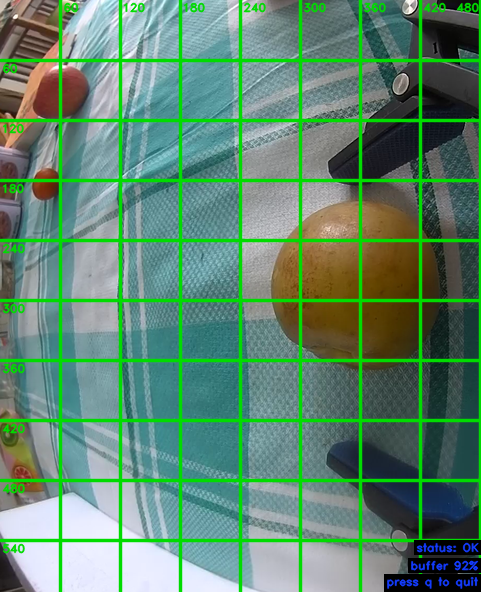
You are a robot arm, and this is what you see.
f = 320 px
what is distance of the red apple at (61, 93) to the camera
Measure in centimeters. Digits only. 24.8
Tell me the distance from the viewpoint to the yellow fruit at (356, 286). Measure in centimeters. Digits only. 7.4
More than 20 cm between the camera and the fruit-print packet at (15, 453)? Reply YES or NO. YES
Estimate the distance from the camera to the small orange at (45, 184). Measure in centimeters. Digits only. 27.4
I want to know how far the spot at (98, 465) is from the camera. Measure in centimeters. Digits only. 22.2
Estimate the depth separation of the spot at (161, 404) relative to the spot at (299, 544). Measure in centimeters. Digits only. 5.7
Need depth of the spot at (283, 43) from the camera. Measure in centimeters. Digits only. 13.0
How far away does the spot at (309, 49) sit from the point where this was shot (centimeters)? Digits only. 12.0
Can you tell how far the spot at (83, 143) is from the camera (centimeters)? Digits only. 25.9
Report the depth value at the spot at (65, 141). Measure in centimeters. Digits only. 29.3
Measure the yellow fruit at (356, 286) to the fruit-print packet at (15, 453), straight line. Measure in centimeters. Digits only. 46.4
